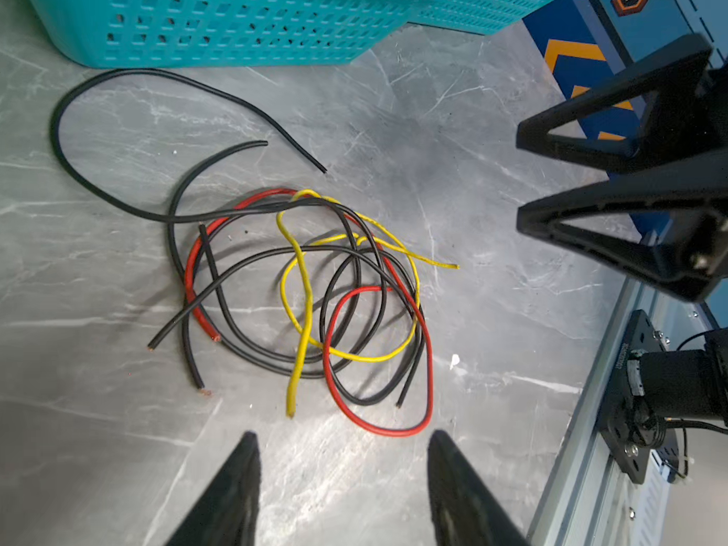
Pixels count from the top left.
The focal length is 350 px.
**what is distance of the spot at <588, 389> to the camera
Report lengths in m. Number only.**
0.363

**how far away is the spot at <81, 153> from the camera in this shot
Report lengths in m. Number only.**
0.159

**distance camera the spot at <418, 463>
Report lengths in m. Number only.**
0.227

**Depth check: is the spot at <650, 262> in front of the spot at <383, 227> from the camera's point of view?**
Yep

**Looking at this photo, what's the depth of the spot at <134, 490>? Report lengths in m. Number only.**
0.145

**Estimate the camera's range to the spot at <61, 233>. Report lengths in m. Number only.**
0.148

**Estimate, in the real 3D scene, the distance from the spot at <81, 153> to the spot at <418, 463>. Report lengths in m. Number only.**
0.244

